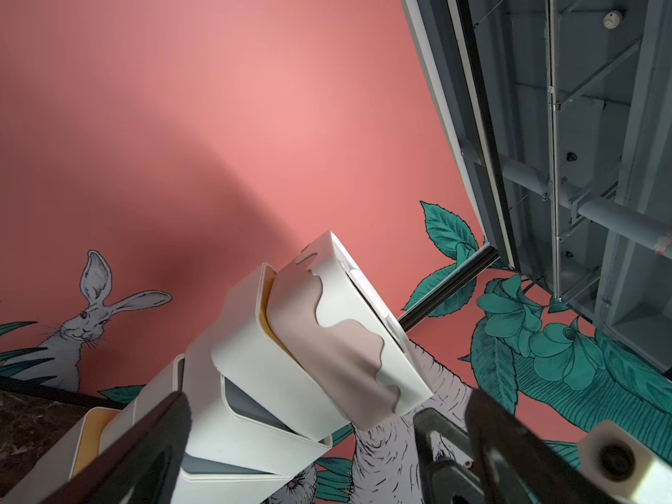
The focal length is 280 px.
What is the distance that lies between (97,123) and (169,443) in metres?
0.483

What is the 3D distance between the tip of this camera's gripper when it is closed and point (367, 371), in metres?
0.198

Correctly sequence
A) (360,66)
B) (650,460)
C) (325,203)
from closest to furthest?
(650,460) < (360,66) < (325,203)

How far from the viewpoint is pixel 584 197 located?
7.305ft

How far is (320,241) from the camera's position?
31.8cm

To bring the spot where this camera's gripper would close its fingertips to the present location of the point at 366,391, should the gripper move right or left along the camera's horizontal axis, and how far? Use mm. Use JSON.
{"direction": "right", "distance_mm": 34}

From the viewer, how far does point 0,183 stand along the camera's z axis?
0.377m

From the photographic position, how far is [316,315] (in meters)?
0.261

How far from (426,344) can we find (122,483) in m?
0.879

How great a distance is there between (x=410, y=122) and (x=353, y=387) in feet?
1.688

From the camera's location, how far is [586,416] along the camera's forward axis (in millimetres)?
605

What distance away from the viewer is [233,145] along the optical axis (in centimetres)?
48.4

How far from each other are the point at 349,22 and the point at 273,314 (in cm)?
46.5

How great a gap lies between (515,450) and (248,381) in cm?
25.5

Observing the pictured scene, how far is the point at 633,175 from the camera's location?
2138 mm

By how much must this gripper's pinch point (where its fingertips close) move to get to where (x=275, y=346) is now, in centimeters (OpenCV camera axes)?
(-5.5, 3.6, 17.2)

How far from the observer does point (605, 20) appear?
2086 millimetres

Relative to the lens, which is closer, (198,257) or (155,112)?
(155,112)

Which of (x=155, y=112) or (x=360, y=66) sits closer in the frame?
(x=155, y=112)

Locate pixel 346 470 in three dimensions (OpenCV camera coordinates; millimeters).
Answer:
(27, 567, 802)

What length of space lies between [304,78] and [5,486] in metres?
0.768

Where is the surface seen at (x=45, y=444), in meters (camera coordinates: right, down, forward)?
(-0.514, 0.320, 0.485)

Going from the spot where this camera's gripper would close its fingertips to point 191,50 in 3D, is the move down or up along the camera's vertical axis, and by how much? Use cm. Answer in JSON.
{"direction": "up", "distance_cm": 32.2}

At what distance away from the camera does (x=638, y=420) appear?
0.567 m

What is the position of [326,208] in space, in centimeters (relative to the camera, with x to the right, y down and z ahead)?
(-2.2, -9.1, 62.2)

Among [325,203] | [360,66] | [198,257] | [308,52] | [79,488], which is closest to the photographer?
[79,488]
